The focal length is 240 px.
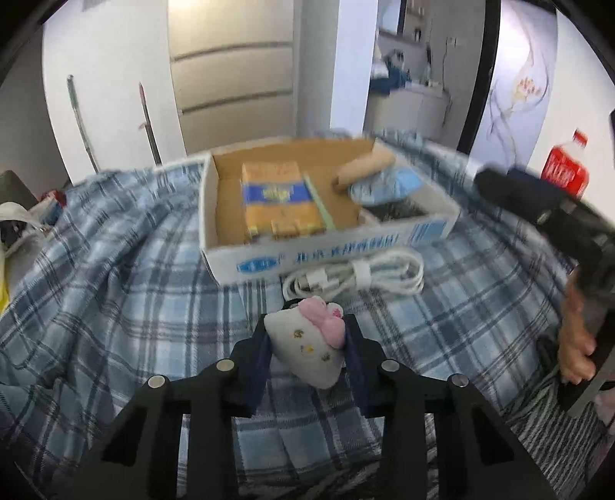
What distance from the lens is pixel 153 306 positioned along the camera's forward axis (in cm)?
16.3

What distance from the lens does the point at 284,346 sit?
0.351ft

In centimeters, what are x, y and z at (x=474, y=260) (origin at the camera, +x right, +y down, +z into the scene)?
(18.5, 0.2, 21.4)

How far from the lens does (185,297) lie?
0.174 metres

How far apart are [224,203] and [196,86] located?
85.7 cm

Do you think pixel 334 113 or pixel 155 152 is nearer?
pixel 155 152

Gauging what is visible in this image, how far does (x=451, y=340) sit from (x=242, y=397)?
16.5 centimetres

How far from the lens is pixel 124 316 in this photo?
0.497ft

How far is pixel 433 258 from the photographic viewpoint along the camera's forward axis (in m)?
0.214

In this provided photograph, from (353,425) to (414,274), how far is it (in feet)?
0.430

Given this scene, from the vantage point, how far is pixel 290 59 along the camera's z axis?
755 millimetres

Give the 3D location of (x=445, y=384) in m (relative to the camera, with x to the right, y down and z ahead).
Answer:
(0.048, 0.043, 0.063)

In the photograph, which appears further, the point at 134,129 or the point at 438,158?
the point at 134,129

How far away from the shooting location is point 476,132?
4.435 feet

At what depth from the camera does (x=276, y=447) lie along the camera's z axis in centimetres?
10.6

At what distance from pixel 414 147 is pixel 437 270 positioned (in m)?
0.221

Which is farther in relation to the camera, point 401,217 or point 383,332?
point 401,217
